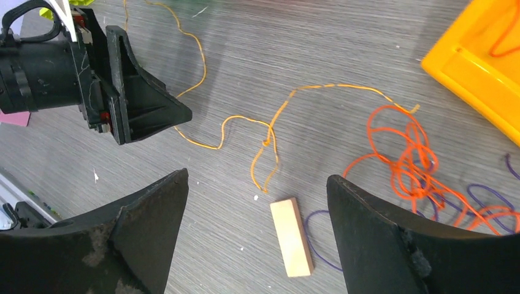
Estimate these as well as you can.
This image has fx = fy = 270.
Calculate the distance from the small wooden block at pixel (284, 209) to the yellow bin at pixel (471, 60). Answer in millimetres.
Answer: 193 millimetres
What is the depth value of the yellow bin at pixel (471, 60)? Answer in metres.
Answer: 0.180 metres
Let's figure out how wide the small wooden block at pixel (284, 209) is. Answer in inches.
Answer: 1.0 inches
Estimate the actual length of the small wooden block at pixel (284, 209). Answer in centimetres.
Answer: 7.4 centimetres
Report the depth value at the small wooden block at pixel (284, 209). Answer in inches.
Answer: 10.5 inches
